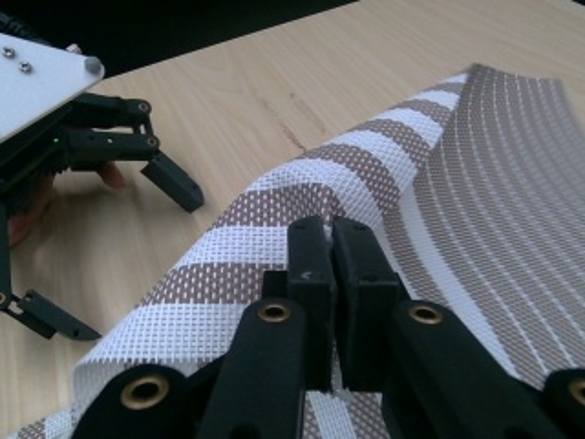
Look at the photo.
how far between the surface at 565,275 and the surface at 485,227
(in inches) Digits only.
Answer:
1.9
How much is the distance from the surface at 158,306 to the surface at 35,227, in inches? Digits only.
Answer:
7.4
Depth of the surface at 565,275 from the viewer, in inches? Digits only.
Answer:
8.5
camera to the surface at 485,227 distance pls
(in inches) Digits only.
Answer:
9.4
If I'm looking through this camera, how far away is the surface at 35,227, in inches? Digits only.
Answer:
10.4
